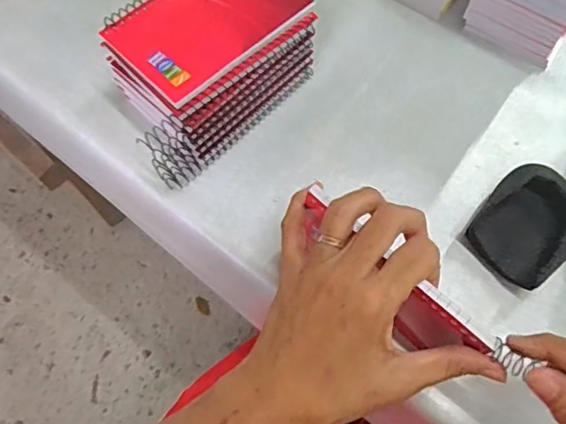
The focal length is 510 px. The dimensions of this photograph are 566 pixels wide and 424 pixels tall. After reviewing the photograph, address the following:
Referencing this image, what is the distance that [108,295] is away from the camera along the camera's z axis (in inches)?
43.48

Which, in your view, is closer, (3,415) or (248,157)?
(248,157)

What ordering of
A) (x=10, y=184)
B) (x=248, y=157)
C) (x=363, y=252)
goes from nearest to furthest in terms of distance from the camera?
(x=363, y=252) → (x=248, y=157) → (x=10, y=184)

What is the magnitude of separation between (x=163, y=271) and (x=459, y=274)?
0.845 metres

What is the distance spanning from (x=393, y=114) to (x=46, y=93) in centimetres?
27.8

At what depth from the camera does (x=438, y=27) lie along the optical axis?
17.80 inches

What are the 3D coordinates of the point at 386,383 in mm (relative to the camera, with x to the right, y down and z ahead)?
(55, 91, 278)

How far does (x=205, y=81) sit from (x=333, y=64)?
146mm

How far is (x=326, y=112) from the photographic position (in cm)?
41.2

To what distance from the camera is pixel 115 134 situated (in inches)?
15.66

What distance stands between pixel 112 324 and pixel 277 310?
876 millimetres

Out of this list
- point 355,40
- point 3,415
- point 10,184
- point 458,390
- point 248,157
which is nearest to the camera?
point 458,390

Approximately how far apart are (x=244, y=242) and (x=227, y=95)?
0.105 metres

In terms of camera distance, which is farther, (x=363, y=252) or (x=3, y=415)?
(x=3, y=415)

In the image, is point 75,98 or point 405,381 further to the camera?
point 75,98

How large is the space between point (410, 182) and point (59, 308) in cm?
92.7

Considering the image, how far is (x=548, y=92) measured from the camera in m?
0.426

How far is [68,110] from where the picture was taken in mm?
397

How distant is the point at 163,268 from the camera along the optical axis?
1115mm

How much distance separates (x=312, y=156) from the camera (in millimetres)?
393

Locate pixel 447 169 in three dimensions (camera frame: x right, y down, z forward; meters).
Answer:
(0.129, -0.034, 0.396)

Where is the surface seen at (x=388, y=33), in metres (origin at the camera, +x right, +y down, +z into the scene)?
(0.096, -0.162, 0.449)

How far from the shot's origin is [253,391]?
279 millimetres
